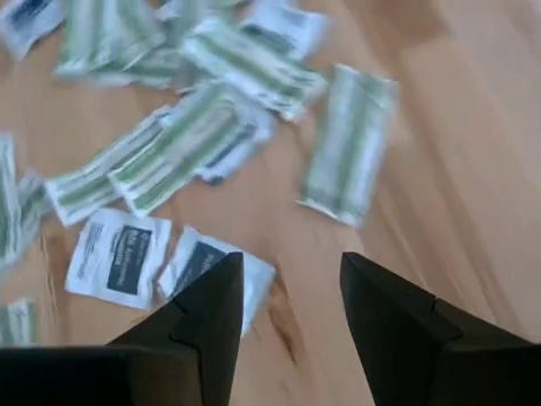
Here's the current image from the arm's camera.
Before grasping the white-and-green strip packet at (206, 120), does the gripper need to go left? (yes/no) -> yes
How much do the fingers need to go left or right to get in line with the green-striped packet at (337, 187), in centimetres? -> right by 2.9 cm
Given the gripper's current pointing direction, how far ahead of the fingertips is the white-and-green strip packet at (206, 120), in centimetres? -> 12.2 cm
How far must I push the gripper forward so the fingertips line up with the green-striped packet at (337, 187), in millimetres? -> 87 mm
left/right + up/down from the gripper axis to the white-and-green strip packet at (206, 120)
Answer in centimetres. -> left by 4.3 cm, up by 2.6 cm
